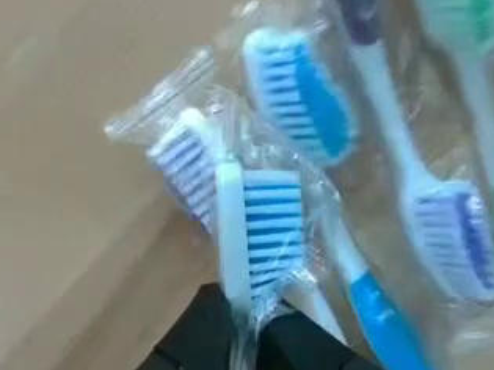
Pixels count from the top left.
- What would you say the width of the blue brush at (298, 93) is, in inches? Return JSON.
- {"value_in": 0.7}
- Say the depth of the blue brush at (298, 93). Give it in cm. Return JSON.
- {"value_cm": 11.4}
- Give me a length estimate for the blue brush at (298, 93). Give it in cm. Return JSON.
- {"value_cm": 3.6}
